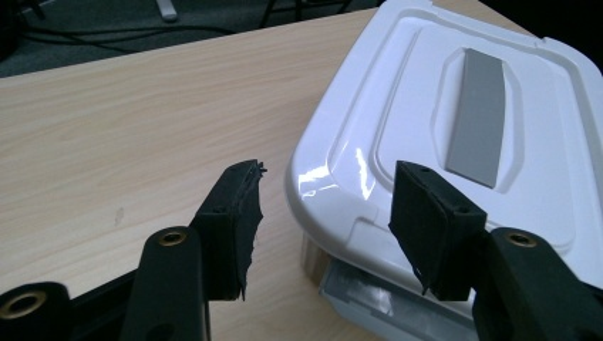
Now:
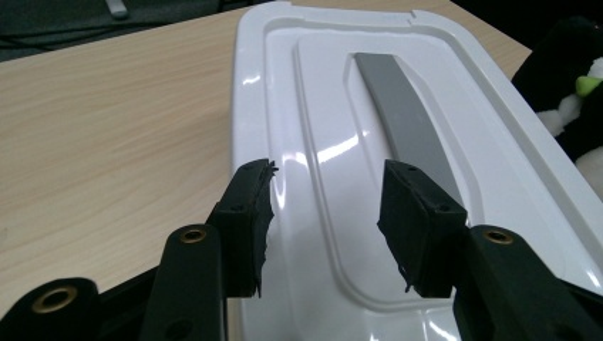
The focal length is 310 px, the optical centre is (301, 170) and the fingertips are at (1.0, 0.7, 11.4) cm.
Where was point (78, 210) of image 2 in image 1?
[182, 198]
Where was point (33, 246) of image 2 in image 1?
[145, 226]
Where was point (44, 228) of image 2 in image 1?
[154, 210]
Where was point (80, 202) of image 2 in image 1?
[182, 190]
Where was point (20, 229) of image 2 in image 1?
[134, 210]
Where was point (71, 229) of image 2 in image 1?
[177, 214]
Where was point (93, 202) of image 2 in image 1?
[193, 191]
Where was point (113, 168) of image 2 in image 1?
[209, 161]
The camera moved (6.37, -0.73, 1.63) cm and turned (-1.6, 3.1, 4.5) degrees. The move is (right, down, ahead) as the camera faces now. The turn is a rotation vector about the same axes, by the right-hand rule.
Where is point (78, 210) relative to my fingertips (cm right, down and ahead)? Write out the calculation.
Match in image 1: (182, 198)
Lens distortion: small
Without the rotation = (182, 198) rotated by (1.6, -3.1, -4.5) degrees = (165, 200)
Parallax in x = 165 - 78 = 87 px
Pixels from centre = 165 - 301 = -136 px
Depth = (focal length · move right - pixels from centre · move ahead) / parallax = (310 · 6.37 - (-136) · 1.63) / 87 = (1974.7 - (-221.68)) / 87 = 2196.38 / 87 = 25.2 cm
Right of the camera ≈ -18.3 cm
Down from the camera ≈ 3.3 cm
Offset = (right, down, depth) - fingertips = (-18.3, 3.3, 25.2) - (1.0, 0.7, 11.4) = (-19.3, 2.6, 13.8) cm
If I closed now, would that point be between the fingertips? no
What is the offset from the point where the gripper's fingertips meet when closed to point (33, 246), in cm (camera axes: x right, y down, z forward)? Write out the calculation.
Match in image 1: (145, 226)
Lens distortion: small
Without the rotation = (145, 226) rotated by (1.6, -3.1, -4.5) degrees = (129, 232)
Parallax in x = 129 - 33 = 96 px
Pixels from centre = 129 - 301 = -172 px
Depth = (focal length · move right - pixels from centre · move ahead) / parallax = (310 · 6.37 - (-172) · 1.63) / 96 = (1974.7 - (-280.36)) / 96 = 2255.06 / 96 = 23.5 cm
Right of the camera ≈ -20.6 cm
Down from the camera ≈ 5.8 cm
Offset = (right, down, depth) - fingertips = (-20.6, 5.8, 23.5) - (1.0, 0.7, 11.4) = (-21.6, 5.1, 12.1) cm
If I closed now, would that point be between the fingertips? no
